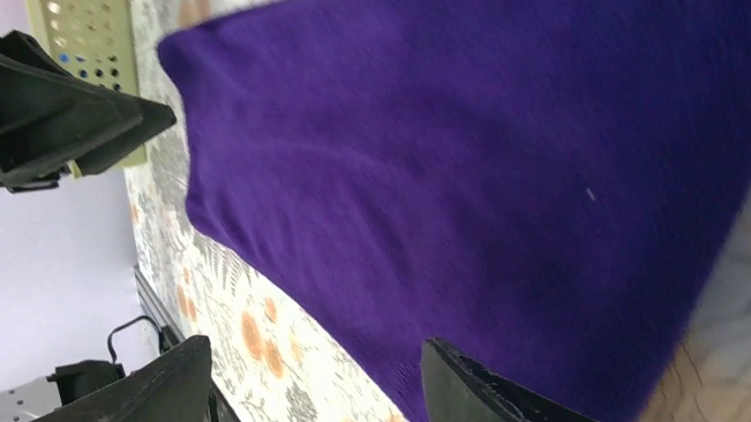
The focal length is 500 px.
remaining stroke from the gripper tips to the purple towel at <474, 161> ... 4.9 centimetres
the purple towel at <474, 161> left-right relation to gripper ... right
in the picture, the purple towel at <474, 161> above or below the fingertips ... above
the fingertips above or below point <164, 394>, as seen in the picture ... above
